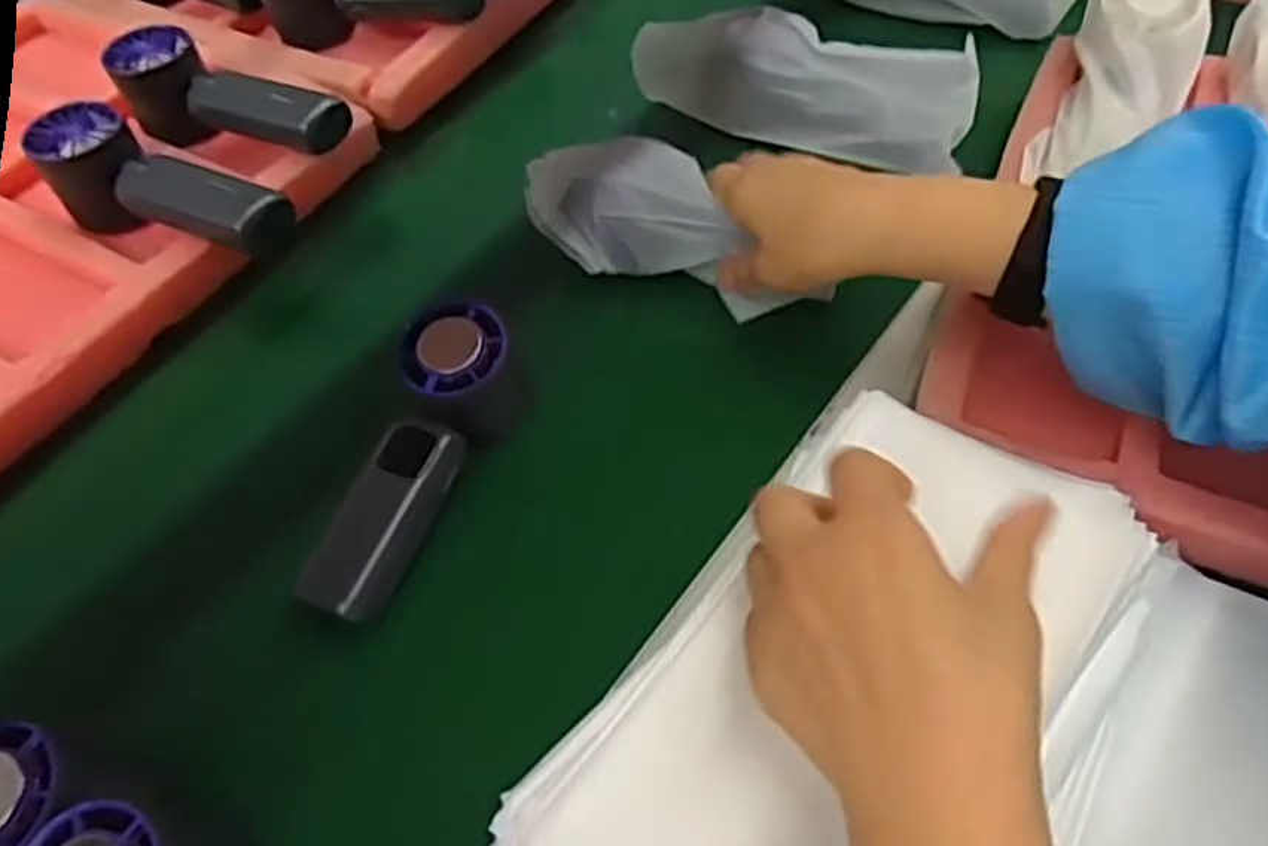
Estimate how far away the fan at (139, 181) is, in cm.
54.4
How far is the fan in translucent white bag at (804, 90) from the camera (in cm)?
58.7
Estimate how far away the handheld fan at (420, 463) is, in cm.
43.4
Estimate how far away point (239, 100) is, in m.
0.554
